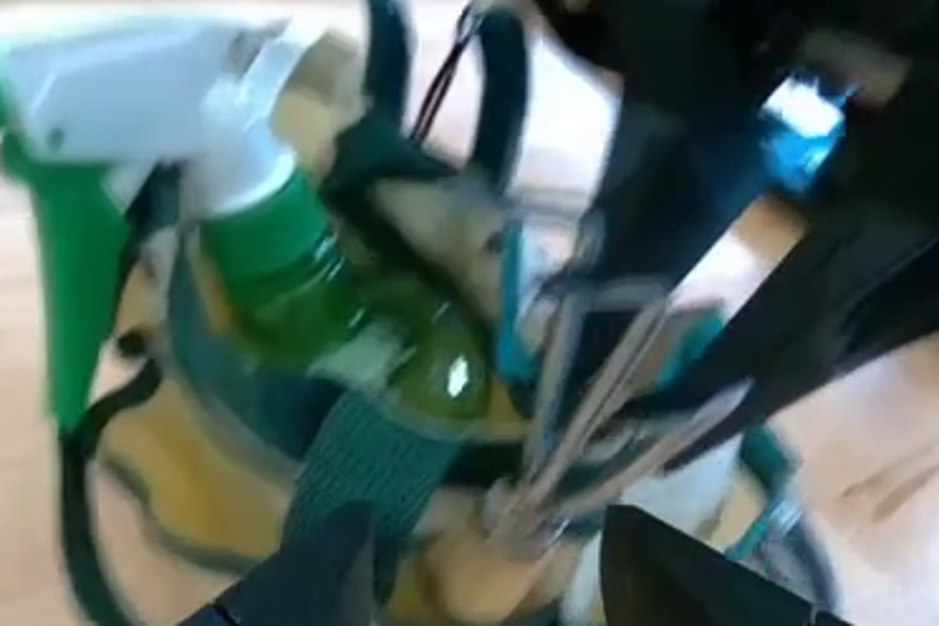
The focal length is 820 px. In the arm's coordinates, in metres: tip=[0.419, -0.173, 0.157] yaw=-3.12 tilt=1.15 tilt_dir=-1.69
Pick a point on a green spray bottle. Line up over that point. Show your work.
Green spray bottle: pixel (112, 99)
Going straight down, the gripper lands: below the image
Gap right in the image ≈ -0.068 m
Gap up in the image ≈ 0.079 m
Image right, in the arm's axes = (cos(yaw), sin(yaw)) = (cos(-3.12), sin(-3.12)) = (-1.000, -0.022)
Image up, in the arm's axes = (-sin(yaw), cos(yaw)) = (0.022, -1.000)
Move = gap right * image right + gap up * image up = -0.068 * (-1.000, -0.022) + 0.079 * (0.022, -1.000) = (0.070, -0.078) m
Goal = tip + move = (0.419, -0.173) + (0.070, -0.078) = (0.489, -0.251) m
Distance to move = sqrt(0.070^2 + (-0.078)^2) = 0.105 m
Lined up to begin with (within 0.02 m)? 0.105 >= 0.02, so no
